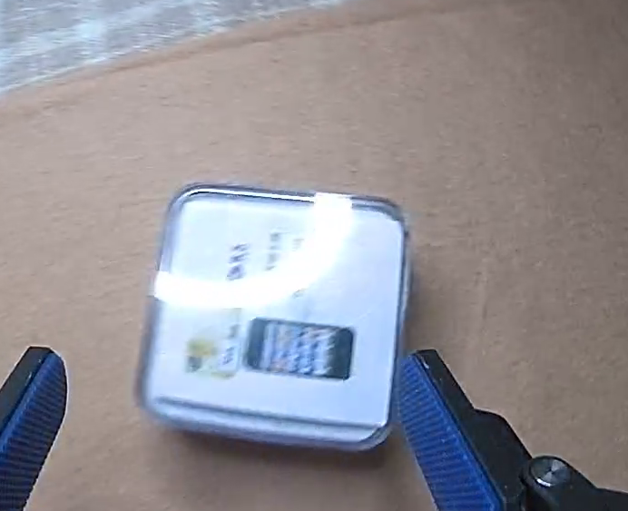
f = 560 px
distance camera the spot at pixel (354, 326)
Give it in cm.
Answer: Looks like 15.1 centimeters.
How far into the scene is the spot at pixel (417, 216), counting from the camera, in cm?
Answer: Approximately 18.8 centimeters.
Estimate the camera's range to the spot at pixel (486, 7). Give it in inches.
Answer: That's 8.4 inches.
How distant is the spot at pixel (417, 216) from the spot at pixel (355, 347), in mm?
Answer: Just about 58 millimeters.
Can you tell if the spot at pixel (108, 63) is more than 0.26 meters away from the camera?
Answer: nope
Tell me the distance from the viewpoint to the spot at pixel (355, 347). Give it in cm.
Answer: 15.0 centimeters from the camera.
